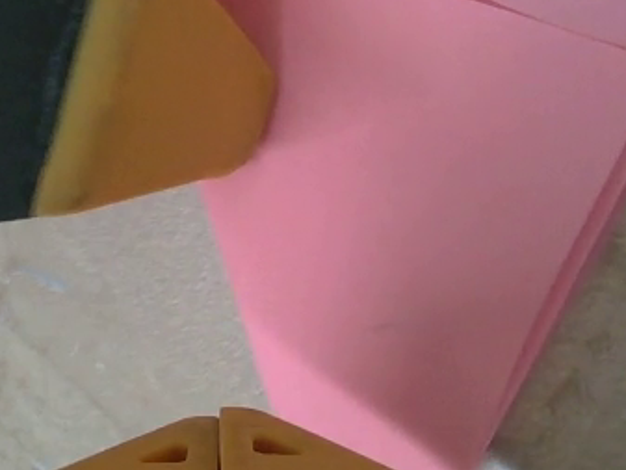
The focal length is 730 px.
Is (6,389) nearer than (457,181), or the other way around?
(457,181)

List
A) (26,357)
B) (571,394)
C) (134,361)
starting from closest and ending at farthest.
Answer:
(571,394) → (134,361) → (26,357)

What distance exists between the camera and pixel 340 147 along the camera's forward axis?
0.106m

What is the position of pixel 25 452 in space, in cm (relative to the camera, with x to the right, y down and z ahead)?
(-6.8, 5.1, 16.9)

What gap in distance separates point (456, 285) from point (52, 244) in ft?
0.280

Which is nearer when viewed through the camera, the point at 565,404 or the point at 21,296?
the point at 565,404

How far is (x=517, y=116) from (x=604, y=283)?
22mm

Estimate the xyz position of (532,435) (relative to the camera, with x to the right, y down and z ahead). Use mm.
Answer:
(28, 26, 101)

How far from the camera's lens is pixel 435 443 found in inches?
4.29

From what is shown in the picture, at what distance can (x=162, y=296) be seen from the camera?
0.132 metres

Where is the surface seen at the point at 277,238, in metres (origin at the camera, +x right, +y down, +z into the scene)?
(-0.006, 0.000, 0.116)

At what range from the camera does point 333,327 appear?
0.114 meters

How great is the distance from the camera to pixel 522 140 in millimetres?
93

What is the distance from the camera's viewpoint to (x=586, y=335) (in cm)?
9.5

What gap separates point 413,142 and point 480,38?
0.052 ft

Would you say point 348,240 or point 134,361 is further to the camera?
point 134,361

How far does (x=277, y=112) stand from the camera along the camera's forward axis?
110 millimetres

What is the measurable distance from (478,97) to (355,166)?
0.78 inches

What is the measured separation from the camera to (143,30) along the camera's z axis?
78 mm

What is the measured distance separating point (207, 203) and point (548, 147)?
55mm

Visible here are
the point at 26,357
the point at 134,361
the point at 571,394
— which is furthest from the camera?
the point at 26,357

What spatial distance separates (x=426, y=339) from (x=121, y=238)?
6.1 cm

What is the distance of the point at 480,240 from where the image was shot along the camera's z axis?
9.9 centimetres
